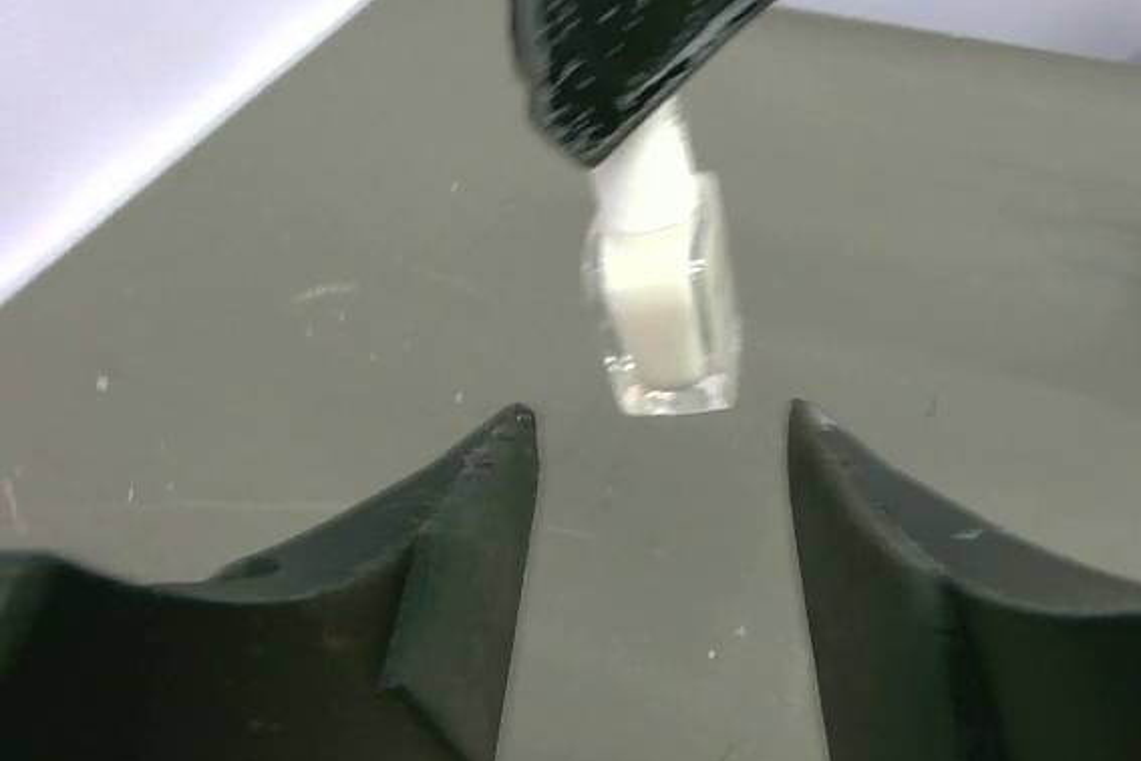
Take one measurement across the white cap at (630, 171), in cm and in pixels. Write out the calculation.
Real size ≈ 1.6 cm
Edges: (591, 180), (692, 158)
Size in the image = √((692 − 591)² + (180 − 158)²) = 103 px
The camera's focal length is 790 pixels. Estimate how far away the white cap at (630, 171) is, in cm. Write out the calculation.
Depth = focal length × real size ÷ size in the image = 790 × 1.6 ÷ 103 = 12.3 cm
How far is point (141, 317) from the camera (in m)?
0.502
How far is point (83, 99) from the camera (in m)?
0.562
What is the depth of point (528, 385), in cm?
45.2
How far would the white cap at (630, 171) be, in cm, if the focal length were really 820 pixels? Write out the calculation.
Depth = focal length × real size ÷ size in the image = 820 × 1.6 ÷ 103 = 12.7 cm
